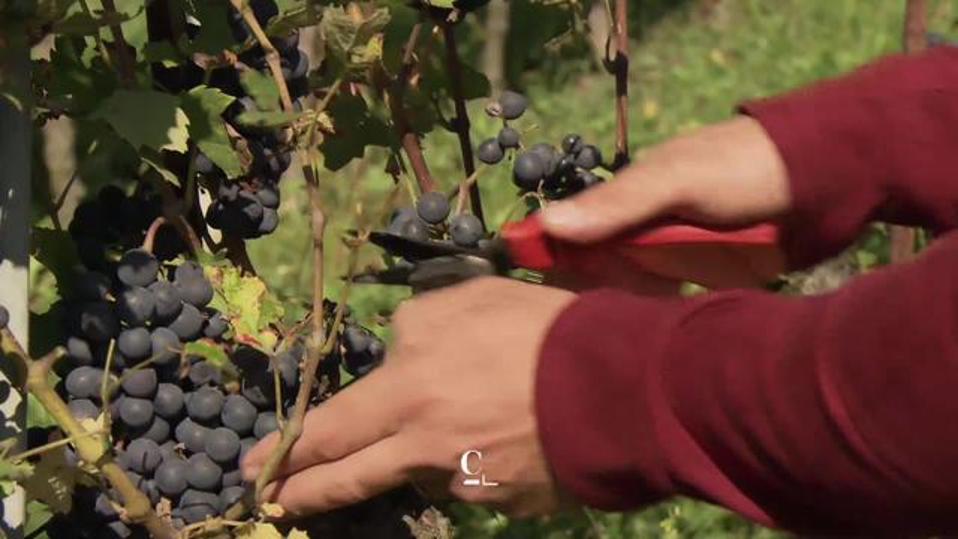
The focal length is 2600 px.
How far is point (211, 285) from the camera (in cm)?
125.5
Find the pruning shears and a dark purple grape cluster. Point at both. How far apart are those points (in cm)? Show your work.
Pruning shears: at (575, 258), depth ≈ 119.0 cm
Dark purple grape cluster: at (177, 385), depth ≈ 124.3 cm
Gap in the image plane ≈ 19.8 cm
Depth gap = 124.3 - 119.0 = 5.3 cm
Total distance = √(gap in the image plane² + depth gap²) = √(19.8² + 5.3²) = 20.5 cm
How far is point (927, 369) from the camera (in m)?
1.016
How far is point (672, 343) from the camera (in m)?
1.069
